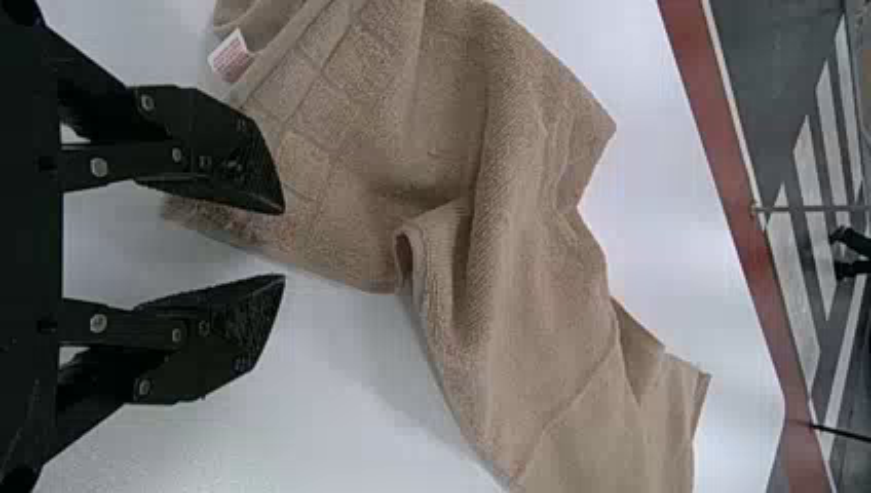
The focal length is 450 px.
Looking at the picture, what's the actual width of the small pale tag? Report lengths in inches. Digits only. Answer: 0.8
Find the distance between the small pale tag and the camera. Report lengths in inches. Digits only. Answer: 7.9
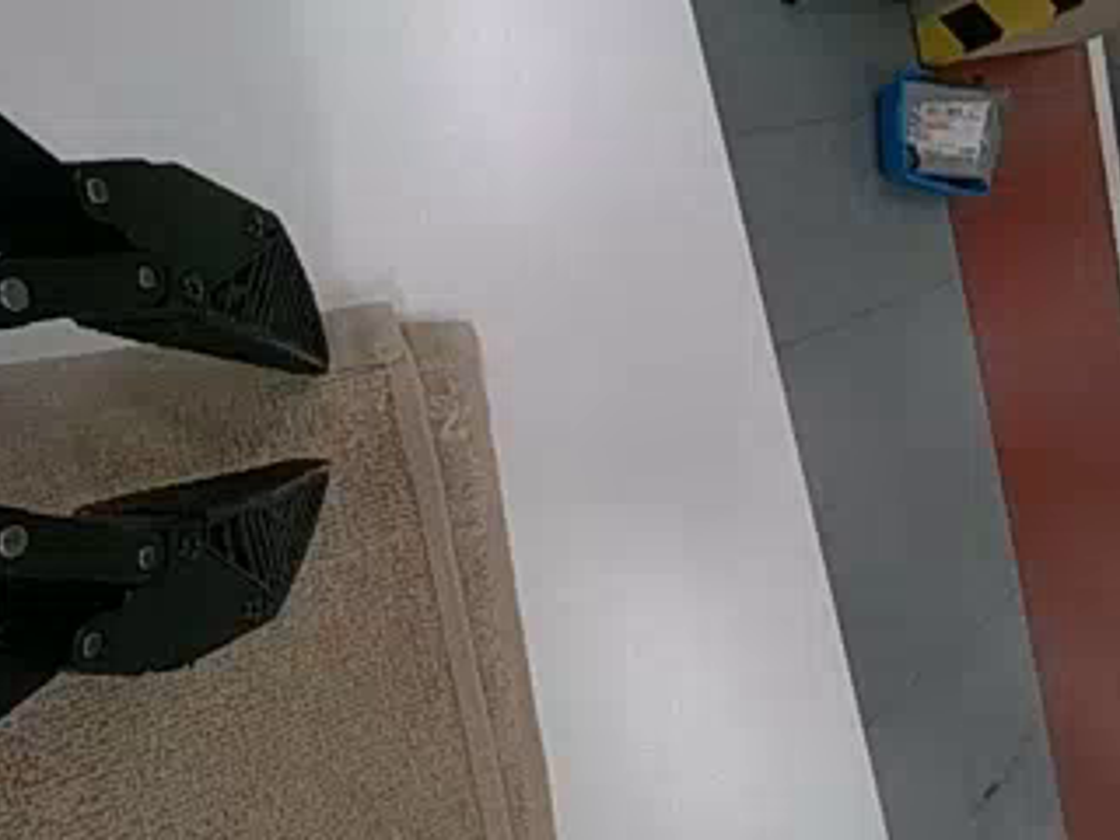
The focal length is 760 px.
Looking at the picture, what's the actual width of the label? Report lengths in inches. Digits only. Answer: 6.2
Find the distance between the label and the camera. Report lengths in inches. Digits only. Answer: 62.7
